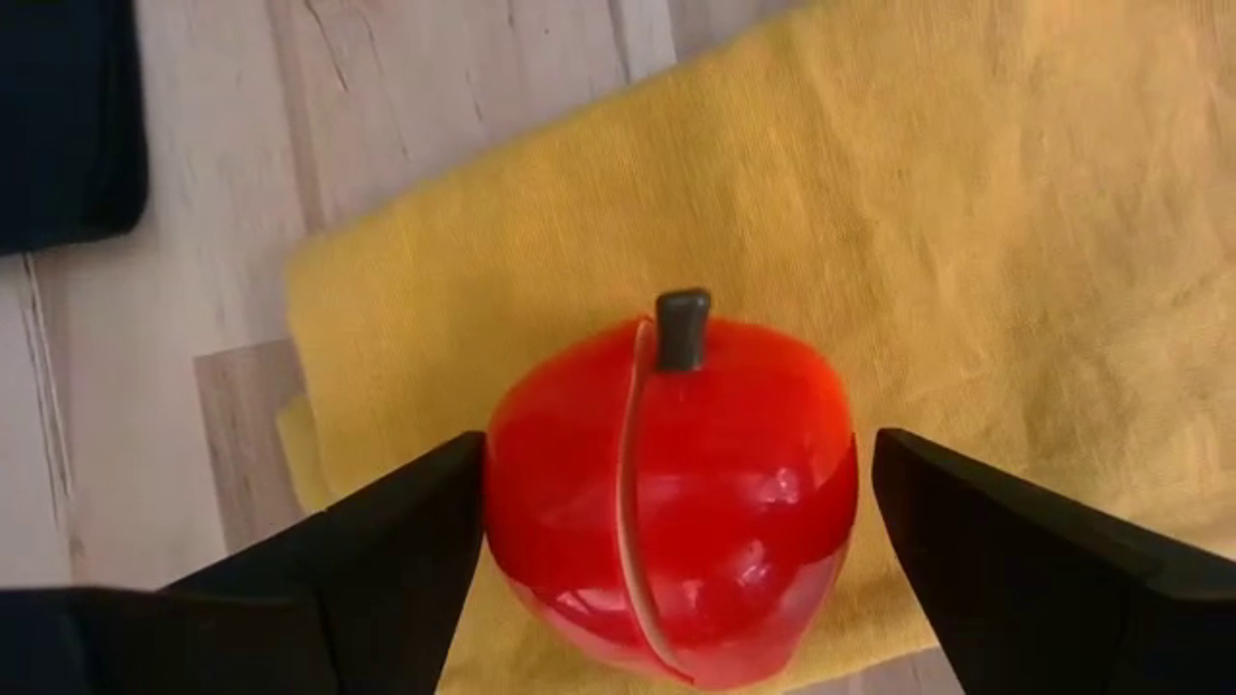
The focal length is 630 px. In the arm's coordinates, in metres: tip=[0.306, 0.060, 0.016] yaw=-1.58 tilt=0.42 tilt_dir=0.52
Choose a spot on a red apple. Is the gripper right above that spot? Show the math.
Red apple: at (669, 491)
Spot straight below the gripper: (691, 455)
Error right in the image ~ 0.000 m
Error up in the image ~ 0.000 m
Image right, in the arm's axes = (cos(yaw), sin(yaw)) = (cos(-1.58), sin(-1.58)) = (-0.009, -1.000)
Image up, in the arm's axes = (-sin(yaw), cos(yaw)) = (1.000, -0.009)
Move = error right * image right + error up * image up = 0.000 * (-0.009, -1.000) + 0.000 * (1.000, -0.009) = (0.000, 0.000) m
New position = tip + move = (0.306, 0.060) + (0.000, 0.000) = (0.306, 0.060) m
Length of the move = sqrt(0.000**2 + 0.000**2) = 0.000 m
Lined up (within 0.02 m)? 0.000 < 0.02, so yes
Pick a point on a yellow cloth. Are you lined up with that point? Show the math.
Yellow cloth: at (927, 213)
Spot straight below the gripper: (691, 455)
Error right in the image ~ 0.041 m
Error up in the image ~ 0.043 m
Image right, in the arm's axes = (cos(yaw), sin(yaw)) = (cos(-1.58), sin(-1.58)) = (-0.009, -1.000)
Image up, in the arm's axes = (-sin(yaw), cos(yaw)) = (1.000, -0.009)
Move = error right * image right + error up * image up = 0.041 * (-0.009, -1.000) + 0.043 * (1.000, -0.009) = (0.043, -0.041) m
New position = tip + move = (0.306, 0.060) + (0.043, -0.041) = (0.349, 0.019) m
Length of the move = sqrt(0.043**2 + (-0.041)**2) = 0.059 m
Lined up (within 0.02 m)? 0.059 >= 0.02, so no
